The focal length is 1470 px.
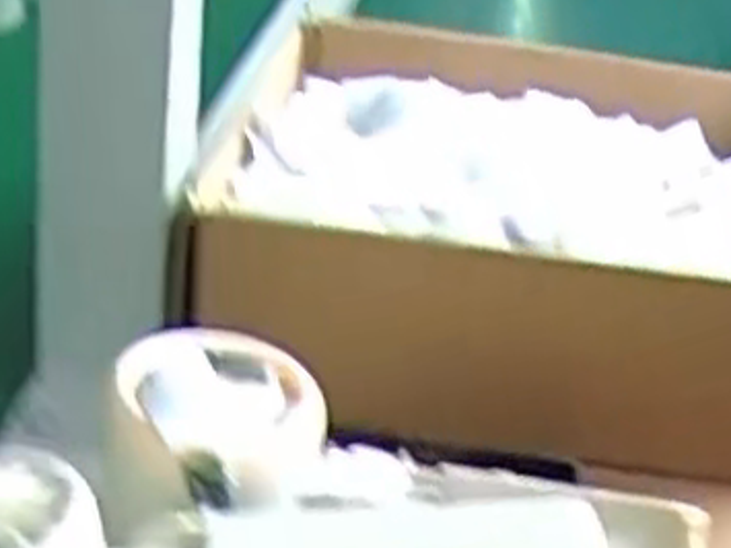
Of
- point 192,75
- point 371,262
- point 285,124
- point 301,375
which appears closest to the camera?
point 301,375

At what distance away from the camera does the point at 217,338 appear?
404 mm

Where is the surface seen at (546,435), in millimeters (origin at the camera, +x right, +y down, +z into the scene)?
(56, 50, 459)

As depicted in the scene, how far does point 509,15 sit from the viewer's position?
3.985 ft

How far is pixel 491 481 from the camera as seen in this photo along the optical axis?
414 mm

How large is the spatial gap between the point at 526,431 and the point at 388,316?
0.193ft

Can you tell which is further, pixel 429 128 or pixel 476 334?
pixel 429 128

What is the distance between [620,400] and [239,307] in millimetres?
119

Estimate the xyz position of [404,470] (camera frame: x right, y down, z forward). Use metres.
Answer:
(0.011, 0.055, 0.413)

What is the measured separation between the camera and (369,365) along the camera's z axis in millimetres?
450

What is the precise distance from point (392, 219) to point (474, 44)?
0.549 ft

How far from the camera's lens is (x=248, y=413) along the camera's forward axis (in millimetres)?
377

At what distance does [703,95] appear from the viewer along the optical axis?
636 millimetres

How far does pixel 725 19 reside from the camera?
1187 millimetres

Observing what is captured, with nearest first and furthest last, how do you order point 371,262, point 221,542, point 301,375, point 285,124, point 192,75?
point 221,542
point 301,375
point 371,262
point 285,124
point 192,75

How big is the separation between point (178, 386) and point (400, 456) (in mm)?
68

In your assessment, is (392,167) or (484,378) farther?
(392,167)

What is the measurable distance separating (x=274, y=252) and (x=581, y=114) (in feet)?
0.706

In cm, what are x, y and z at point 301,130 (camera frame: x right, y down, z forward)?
(-2.3, -5.2, 53.2)

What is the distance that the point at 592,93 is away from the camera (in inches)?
24.13

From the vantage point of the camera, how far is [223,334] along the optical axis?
40.4cm

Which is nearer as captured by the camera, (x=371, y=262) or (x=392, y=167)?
(x=371, y=262)

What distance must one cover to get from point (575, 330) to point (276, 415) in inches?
4.17
